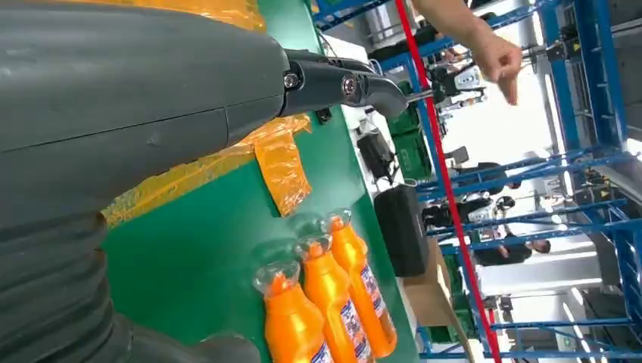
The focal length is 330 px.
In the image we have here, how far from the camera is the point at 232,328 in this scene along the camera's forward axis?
36.4 cm

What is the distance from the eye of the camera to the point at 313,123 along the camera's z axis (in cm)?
69.3

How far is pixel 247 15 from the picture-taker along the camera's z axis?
568 millimetres

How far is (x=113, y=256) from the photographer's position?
0.270 meters

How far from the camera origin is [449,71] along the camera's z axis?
4204 mm

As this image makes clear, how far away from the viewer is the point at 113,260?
26.9cm
